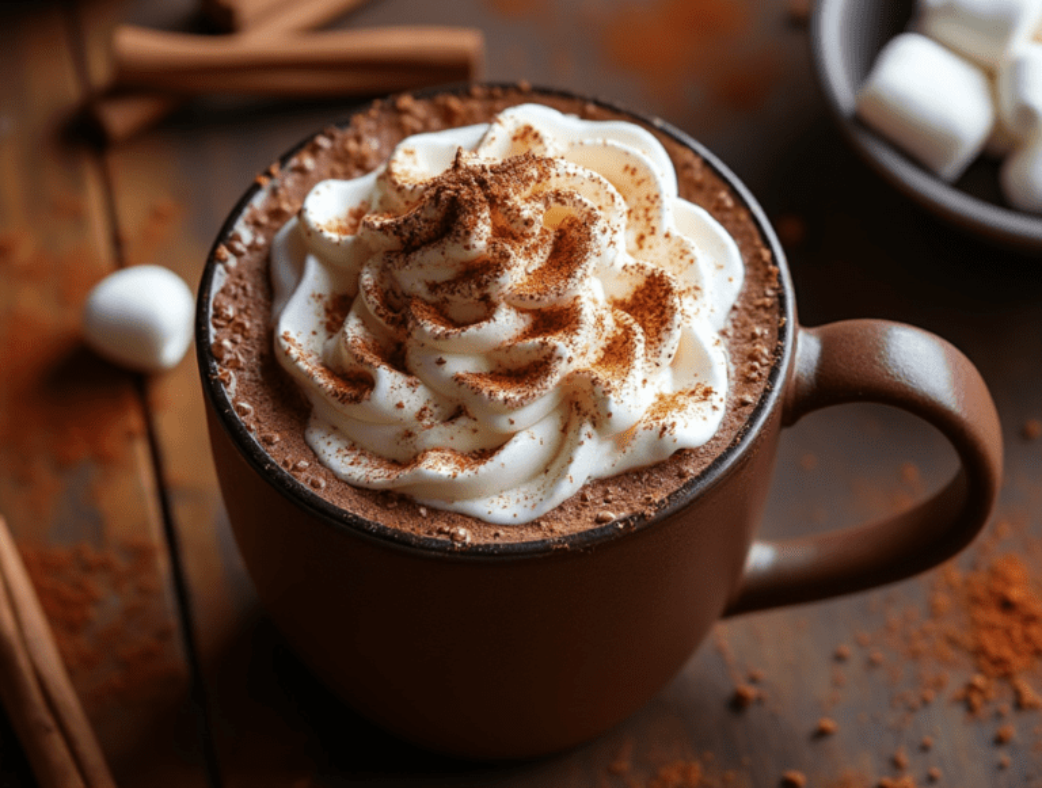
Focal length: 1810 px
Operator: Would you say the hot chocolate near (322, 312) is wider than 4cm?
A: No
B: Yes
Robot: B
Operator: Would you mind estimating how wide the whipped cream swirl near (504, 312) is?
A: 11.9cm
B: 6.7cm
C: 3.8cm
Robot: B
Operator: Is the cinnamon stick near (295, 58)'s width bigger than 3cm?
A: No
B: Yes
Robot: A
